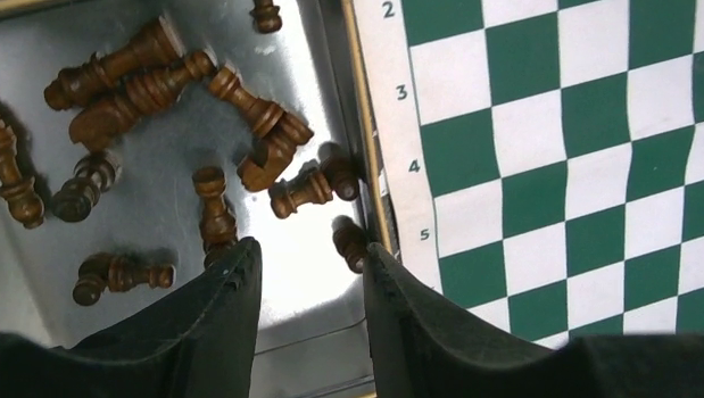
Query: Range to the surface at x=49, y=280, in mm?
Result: ~217 millimeters
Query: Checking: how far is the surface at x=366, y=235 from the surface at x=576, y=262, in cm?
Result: ~12.9 centimeters
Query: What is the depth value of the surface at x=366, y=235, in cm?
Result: ~24.0 centimeters
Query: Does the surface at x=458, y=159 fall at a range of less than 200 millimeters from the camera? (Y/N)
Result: N
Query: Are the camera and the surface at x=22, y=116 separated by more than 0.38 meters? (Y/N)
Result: N
